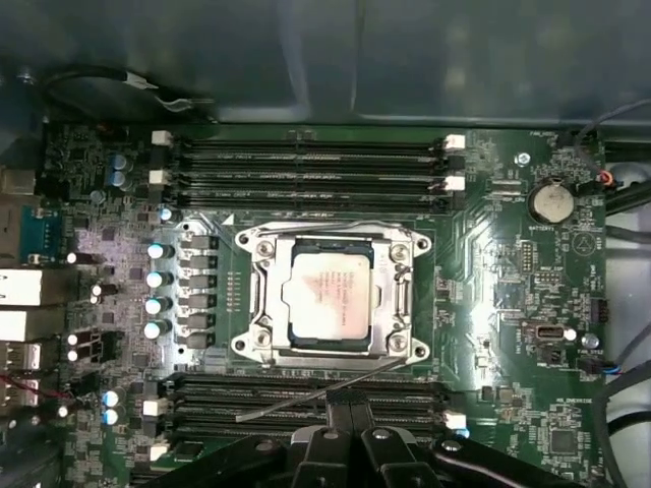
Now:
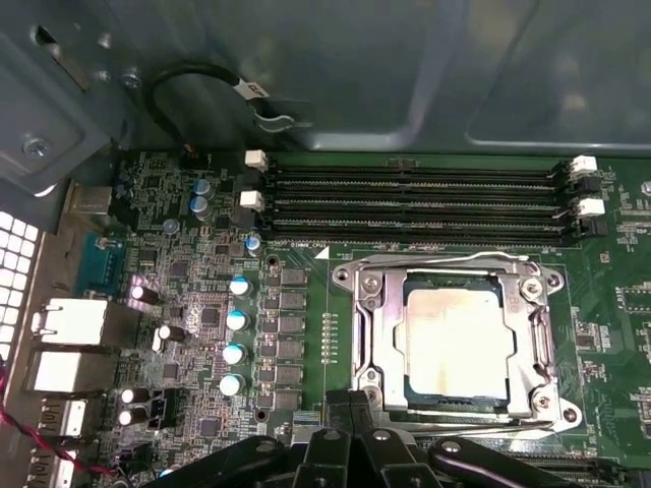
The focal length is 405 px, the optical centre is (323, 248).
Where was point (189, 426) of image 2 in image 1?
[126, 359]
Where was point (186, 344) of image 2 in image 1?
[119, 297]
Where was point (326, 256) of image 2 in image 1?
[231, 222]
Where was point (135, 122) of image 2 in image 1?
[46, 109]
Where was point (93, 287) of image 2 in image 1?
[35, 252]
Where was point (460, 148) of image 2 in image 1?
[353, 121]
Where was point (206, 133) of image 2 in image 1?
[118, 112]
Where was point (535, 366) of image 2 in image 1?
[395, 315]
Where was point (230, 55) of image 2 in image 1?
[110, 60]
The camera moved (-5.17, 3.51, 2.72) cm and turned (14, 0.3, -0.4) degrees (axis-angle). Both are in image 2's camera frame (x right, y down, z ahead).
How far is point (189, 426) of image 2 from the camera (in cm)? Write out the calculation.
Same point in image 1: (126, 359)
Lens distortion: small
With the camera's turn undone = (126, 359) rotated by (-14, -0.3, 0.4) degrees = (101, 474)
Parallax in x = 101 - 189 = -88 px
Pixels from centre = 101 - 323 = -222 px
Depth = (focal length × move right - pixels from centre × move ahead) / parallax = (405 × (-5.17) - (-222) × 2.72) / (-88) = (-2093.85 - (-603.84)) / (-88) = -1490.01 / (-88) = 16.9 cm
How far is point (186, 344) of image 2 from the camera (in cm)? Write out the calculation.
Same point in image 1: (119, 297)
Lens distortion: small
With the camera's turn undone = (119, 297) rotated by (-14, -0.3, 0.4) degrees = (103, 401)
Parallax in x = 103 - 186 = -83 px
Pixels from centre = 103 - 323 = -220 px
Depth = (focal length × move right - pixels from centre × move ahead) / parallax = (405 × (-5.17) - (-220) × 2.72) / (-83) = (-2093.85 - (-598.4)) / (-83) = -1495.45 / (-83) = 18.0 cm
